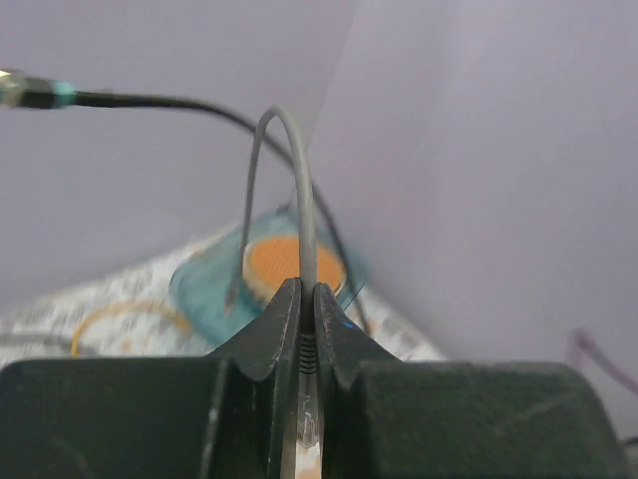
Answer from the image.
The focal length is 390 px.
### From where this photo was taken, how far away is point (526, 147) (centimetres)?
I'd estimate 60.1cm.

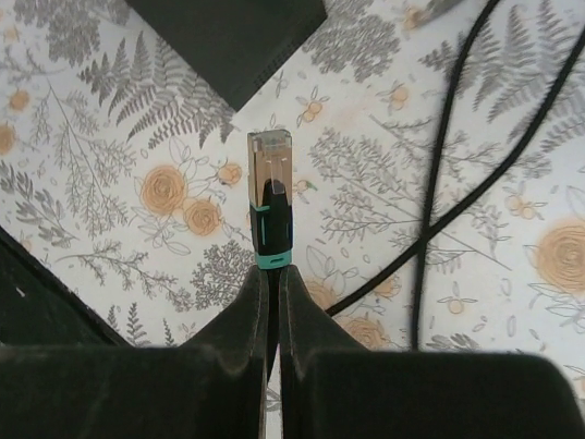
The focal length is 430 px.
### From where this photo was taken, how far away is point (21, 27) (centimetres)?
I'd estimate 38.8cm.

